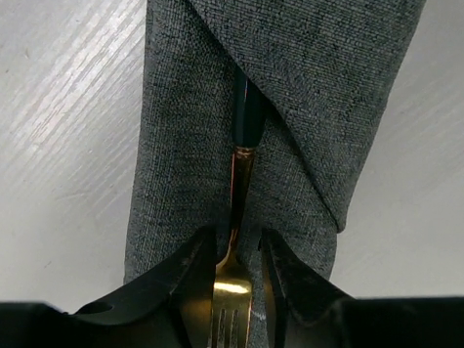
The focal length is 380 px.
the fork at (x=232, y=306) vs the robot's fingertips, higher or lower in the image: lower
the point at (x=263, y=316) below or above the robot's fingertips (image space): below
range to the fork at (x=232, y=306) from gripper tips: 30 mm
